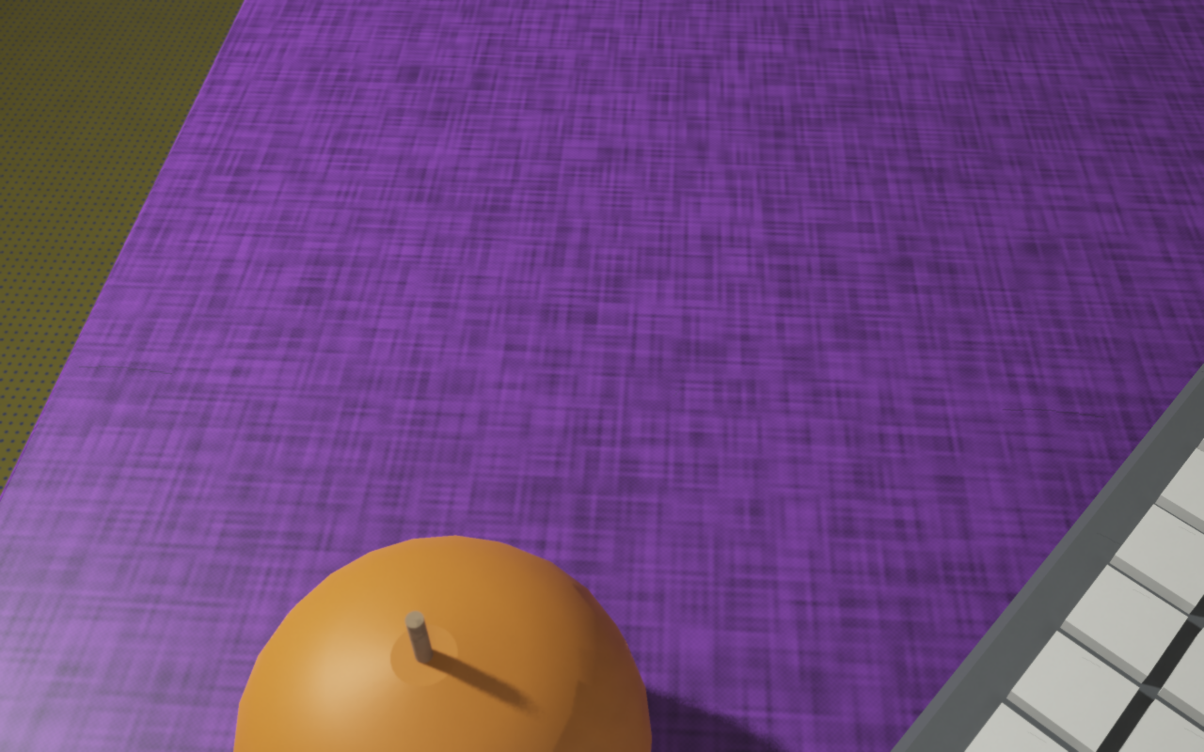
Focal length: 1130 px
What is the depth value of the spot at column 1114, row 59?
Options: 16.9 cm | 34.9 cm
34.9 cm
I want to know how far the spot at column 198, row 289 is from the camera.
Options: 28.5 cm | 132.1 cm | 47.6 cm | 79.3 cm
28.5 cm
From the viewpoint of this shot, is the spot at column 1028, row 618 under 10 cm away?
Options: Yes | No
No
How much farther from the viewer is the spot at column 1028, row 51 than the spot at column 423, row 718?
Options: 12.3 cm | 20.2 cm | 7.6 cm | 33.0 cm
20.2 cm
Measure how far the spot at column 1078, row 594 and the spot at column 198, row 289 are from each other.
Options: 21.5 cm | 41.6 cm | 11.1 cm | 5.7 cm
21.5 cm
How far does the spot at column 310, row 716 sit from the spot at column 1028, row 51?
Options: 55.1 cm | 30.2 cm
30.2 cm
